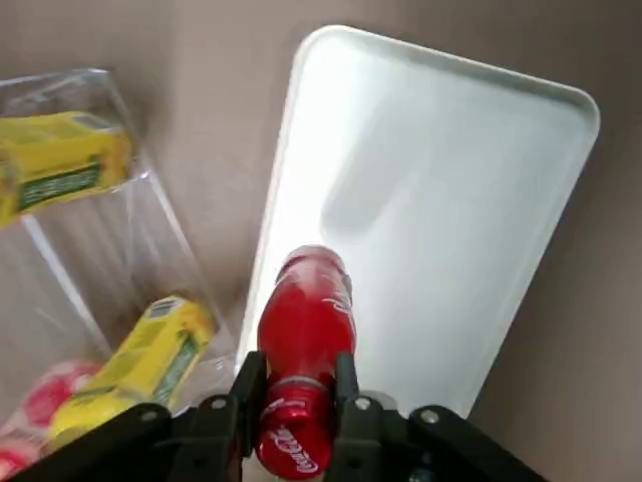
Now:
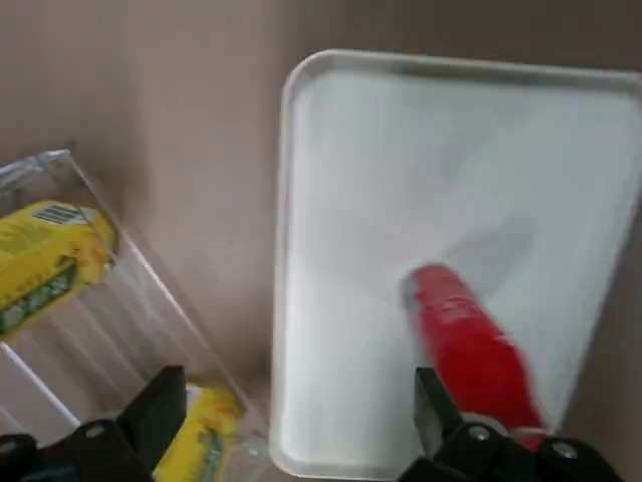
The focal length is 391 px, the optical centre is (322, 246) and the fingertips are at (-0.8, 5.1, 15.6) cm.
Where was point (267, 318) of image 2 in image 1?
[250, 250]
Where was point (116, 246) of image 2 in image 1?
[134, 161]
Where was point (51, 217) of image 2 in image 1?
[84, 123]
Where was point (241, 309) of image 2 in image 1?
[230, 238]
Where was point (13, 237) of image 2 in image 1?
[57, 128]
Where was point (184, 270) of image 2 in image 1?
[187, 194]
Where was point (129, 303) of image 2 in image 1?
[135, 216]
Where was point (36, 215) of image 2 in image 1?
[72, 119]
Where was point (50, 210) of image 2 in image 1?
[83, 118]
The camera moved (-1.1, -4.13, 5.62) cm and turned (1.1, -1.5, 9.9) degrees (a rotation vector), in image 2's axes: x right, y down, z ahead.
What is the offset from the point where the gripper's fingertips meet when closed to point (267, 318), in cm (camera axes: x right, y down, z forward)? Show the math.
Same point in image 1: (250, 250)
Lens distortion: small
Without the rotation = (250, 250) rotated by (-1.1, 1.5, -9.9) degrees = (263, 269)
Parallax in y = 269 − 318 = -49 px
Pixels from centre = 269 − 246 = 23 px
Depth = (focal length × move down − pixels from centre × move ahead) / parallax = (391 × (-4.13) − 23 × 5.62) / (-49) = (-1614.83 − 129.26) / (-49) = -1744.09 / (-49) = 35.6 cm
Right of the camera = (x − centre x) × depth / focal length = (267 − 322) × 35.6 / 391 = -5.0 cm
Down from the camera = (y − centre y) × depth / focal length = (318 − 246) × 35.6 / 391 = 6.6 cm
Offset = (right, down, depth) − fingertips = (-5.0, 6.6, 35.6) − (-0.8, 5.1, 15.6) = (-4.2, 1.5, 20.0) cm
Would closing now pinch that exact spot? no
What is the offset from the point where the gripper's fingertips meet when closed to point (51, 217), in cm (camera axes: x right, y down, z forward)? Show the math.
Same point in image 1: (84, 123)
Lens distortion: small
Without the rotation = (84, 123) rotated by (-1.1, 1.5, -9.9) degrees = (82, 174)
Parallax in y = 174 − 217 = -43 px
Pixels from centre = 174 − 246 = -72 px
Depth = (focal length × move down − pixels from centre × move ahead) / parallax = (391 × (-4.13) − (-72) × 5.62) / (-43) = (-1614.83 − (-404.64)) / (-43) = -1210.19 / (-43) = 28.1 cm
Right of the camera ≈ -19.7 cm
Down from the camera ≈ -2.1 cm
Offset = (right, down, depth) − fingertips = (-19.7, -2.1, 28.1) − (-0.8, 5.1, 15.6) = (-18.9, -7.2, 12.5) cm
Would closing now pinch that exact spot? no
